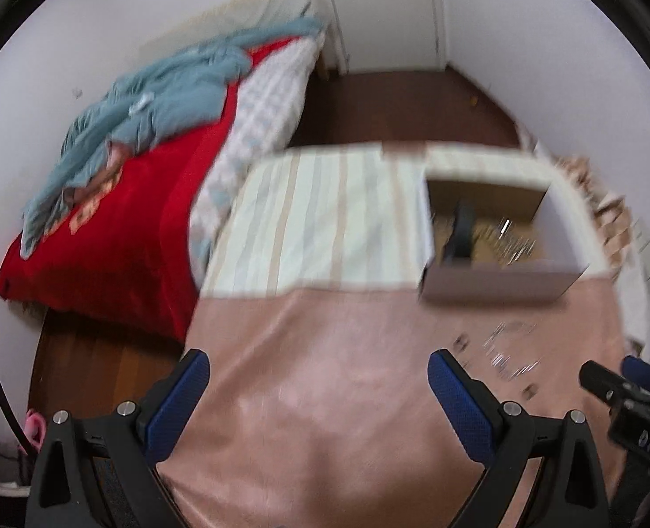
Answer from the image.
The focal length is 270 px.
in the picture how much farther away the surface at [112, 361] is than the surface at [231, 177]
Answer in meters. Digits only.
0.365
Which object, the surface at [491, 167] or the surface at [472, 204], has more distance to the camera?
surface at [491, 167]
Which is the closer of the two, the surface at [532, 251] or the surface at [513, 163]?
surface at [532, 251]
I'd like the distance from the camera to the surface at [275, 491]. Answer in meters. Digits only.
0.189
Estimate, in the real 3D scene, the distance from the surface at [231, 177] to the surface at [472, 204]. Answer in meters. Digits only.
0.380
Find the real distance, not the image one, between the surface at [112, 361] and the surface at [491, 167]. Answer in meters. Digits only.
1.345
